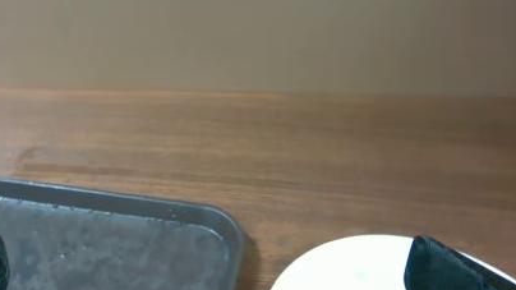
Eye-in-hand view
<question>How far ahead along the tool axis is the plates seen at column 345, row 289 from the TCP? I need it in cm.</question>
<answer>13.5 cm</answer>
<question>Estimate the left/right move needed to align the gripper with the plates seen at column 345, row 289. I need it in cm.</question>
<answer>right: 9.5 cm</answer>
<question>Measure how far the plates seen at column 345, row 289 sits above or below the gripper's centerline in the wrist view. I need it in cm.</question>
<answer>down: 16.6 cm</answer>
